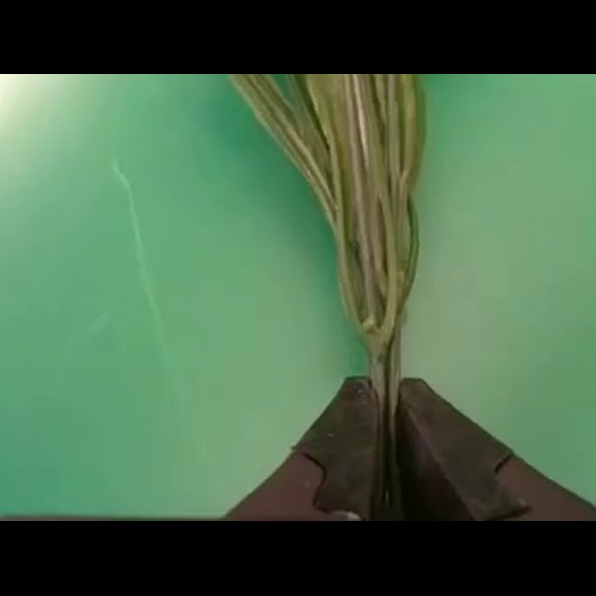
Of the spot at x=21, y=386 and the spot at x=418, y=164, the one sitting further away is the spot at x=418, y=164.
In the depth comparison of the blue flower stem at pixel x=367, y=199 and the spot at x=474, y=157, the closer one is the blue flower stem at pixel x=367, y=199.
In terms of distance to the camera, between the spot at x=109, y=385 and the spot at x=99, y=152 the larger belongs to the spot at x=99, y=152.
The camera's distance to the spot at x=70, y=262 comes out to 0.15 metres.
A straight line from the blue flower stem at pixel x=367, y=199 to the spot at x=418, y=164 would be 0.03 metres long.
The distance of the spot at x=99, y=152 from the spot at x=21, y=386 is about 0.07 metres.
